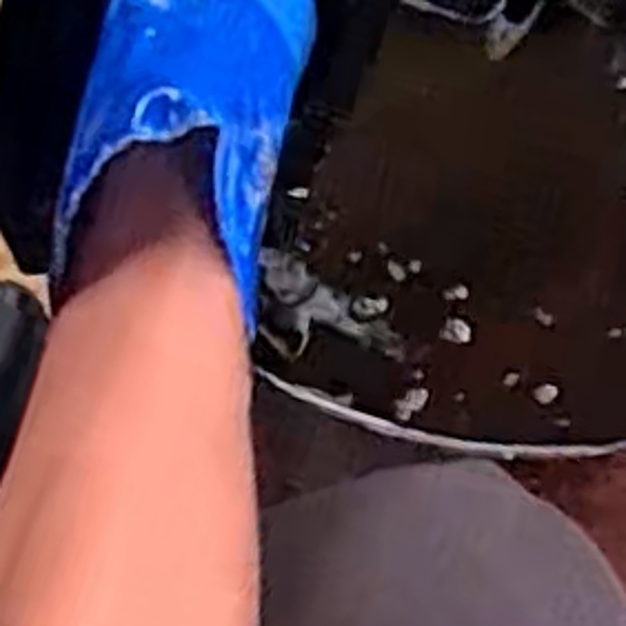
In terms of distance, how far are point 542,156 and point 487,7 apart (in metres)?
0.12

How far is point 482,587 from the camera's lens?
37.8 centimetres

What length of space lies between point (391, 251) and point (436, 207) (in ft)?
0.12

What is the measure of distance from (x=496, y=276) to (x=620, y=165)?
0.338 ft

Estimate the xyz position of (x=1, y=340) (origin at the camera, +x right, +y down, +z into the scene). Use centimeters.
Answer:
(-23.6, 2.1, 100.8)

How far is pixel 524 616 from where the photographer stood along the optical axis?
1.222 ft

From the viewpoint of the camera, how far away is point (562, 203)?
72.2 centimetres

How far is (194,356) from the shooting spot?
1.268 feet

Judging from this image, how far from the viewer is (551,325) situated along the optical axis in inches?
26.62

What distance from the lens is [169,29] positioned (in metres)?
0.44

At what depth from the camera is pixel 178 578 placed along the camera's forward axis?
0.35 meters

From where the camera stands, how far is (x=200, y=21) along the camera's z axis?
44.3 cm

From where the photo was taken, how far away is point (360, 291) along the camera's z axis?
0.70 meters

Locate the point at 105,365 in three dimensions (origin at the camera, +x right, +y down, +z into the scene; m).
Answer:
(-0.060, 0.015, 0.380)

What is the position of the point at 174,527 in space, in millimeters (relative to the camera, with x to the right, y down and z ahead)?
(-38, 58, 357)
